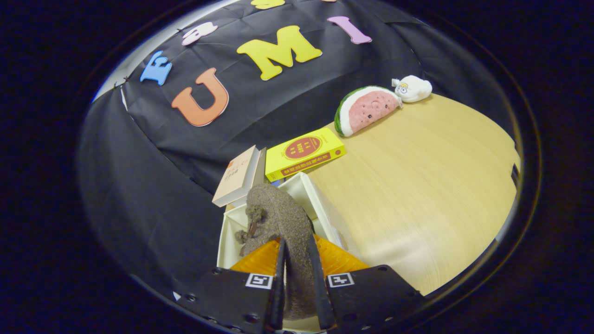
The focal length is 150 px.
The pale wooden table near (417, 185): less than 26 in from camera? True or false? True.
Point (378, 215): less than 20 in from camera? True or false? True.
Point (236, 250): less than 5 in from camera? True or false? False.
Point (196, 146): less than 10 in from camera? True or false? False.
Point (364, 82): less than 10 in from camera? True or false? False.
